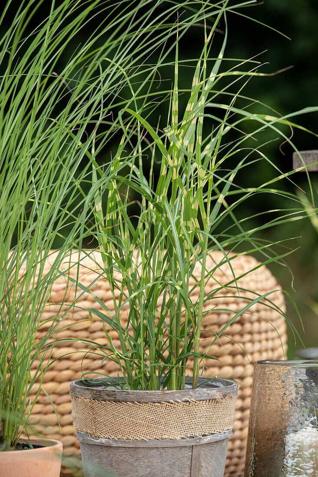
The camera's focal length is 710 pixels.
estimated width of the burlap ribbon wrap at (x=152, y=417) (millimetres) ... 41
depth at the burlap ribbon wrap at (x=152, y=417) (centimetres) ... 83.6
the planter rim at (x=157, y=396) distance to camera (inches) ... 33.0
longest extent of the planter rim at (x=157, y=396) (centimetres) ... 20.1
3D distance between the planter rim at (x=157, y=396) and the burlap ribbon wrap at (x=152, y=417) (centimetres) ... 2.5
